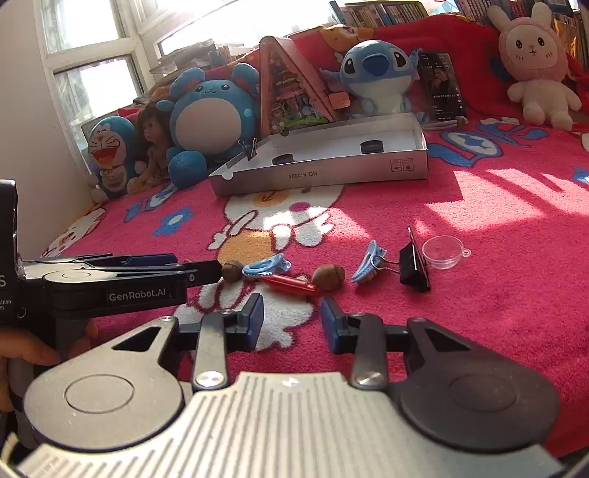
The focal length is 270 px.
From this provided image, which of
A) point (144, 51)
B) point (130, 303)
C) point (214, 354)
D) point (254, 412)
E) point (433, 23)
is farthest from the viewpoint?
point (144, 51)

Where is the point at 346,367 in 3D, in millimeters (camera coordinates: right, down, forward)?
(30, 73, 135)

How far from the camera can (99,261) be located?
0.631 ft

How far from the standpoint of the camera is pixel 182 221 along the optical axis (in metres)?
0.374

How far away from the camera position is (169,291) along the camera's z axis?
152 mm

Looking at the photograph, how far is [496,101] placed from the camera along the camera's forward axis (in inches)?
16.37

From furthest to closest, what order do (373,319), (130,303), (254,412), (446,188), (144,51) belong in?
(144,51), (446,188), (130,303), (373,319), (254,412)

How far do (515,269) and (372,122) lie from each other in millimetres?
400

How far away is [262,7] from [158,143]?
564 mm

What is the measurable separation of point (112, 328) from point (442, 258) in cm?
29.5

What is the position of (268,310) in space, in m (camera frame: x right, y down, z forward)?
(-0.016, 0.053, 0.185)

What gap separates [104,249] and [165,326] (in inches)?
16.16

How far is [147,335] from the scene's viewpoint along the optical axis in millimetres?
76

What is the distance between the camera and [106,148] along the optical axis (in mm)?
603

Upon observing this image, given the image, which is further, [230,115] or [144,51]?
[144,51]

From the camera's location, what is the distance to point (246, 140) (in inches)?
22.50

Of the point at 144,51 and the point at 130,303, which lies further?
the point at 144,51

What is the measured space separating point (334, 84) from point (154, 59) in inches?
31.64

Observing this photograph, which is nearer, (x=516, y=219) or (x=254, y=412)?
(x=254, y=412)

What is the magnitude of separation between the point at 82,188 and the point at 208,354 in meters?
0.856

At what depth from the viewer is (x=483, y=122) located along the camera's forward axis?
1.314 ft

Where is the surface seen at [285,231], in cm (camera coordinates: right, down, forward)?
(-0.5, -0.2, 27.0)

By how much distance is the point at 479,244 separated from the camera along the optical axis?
17.6 centimetres
